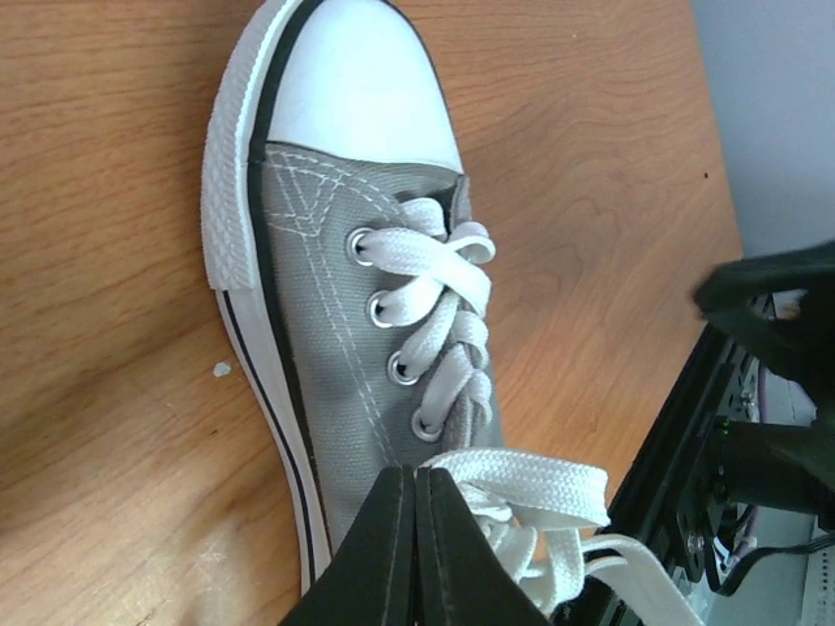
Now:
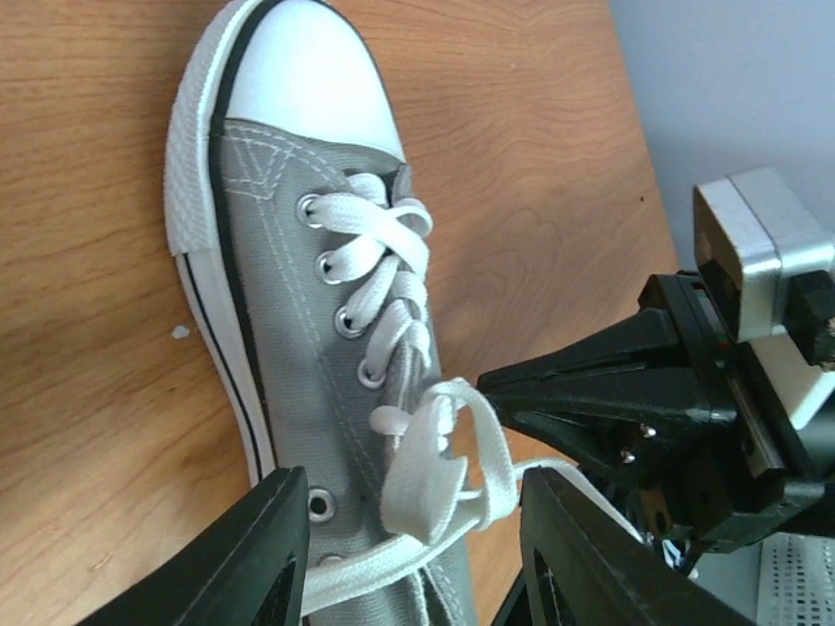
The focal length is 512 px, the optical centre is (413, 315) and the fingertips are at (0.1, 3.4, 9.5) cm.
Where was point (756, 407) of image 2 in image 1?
out of view
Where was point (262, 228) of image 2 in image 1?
[309, 270]
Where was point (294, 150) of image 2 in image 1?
[343, 178]
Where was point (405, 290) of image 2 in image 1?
[465, 333]
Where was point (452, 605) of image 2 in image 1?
out of view
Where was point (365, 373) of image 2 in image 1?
[420, 424]
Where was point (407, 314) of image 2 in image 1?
[468, 363]
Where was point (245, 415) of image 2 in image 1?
[291, 459]
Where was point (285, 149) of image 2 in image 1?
[333, 177]
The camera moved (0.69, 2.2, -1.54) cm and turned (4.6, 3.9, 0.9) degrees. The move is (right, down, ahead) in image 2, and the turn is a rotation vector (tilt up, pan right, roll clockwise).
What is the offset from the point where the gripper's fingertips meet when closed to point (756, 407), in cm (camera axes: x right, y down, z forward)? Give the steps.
Same point in image 1: out of view, so can't triangulate
Depth ≈ 17.9 cm
Right of the camera ≈ 12.2 cm
Down from the camera ≈ 3.3 cm
From the fingertips = (right, down, depth) - fingertips = (12.2, 3.3, 17.9) - (0.1, 3.4, 9.5) = (12.1, -0.1, 8.4) cm
If I closed now, would that point be between the fingertips? no
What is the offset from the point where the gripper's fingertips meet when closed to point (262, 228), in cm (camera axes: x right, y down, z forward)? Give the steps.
Same point in image 1: (309, 270)
Lens distortion: small
Without the rotation = (309, 270) rotated by (-4.6, -3.9, -0.9) degrees = (272, 313)
Disparity in y = 313 - 228 = 85 px
Pixels from centre = 313 - 315 = -2 px
Depth = (focal length × move down - pixels from centre × move ahead) / disparity = (512 × 2.2 - (-2) × (-1.54)) / 85 = (1126.4 - 3.08) / 85 = 1123.32 / 85 = 13.2 cm
Right of the camera = (x - centre x) × depth / focal length = (262 - 413) × 13.2 / 512 = -3.9 cm
Down from the camera = (y - centre y) × depth / focal length = (228 - 315) × 13.2 / 512 = -2.2 cm
From the fingertips = (right, down, depth) - fingertips = (-3.9, -2.2, 13.2) - (0.1, 3.4, 9.5) = (-4.0, -5.6, 3.7) cm
If I closed now, would that point be between the fingertips? no
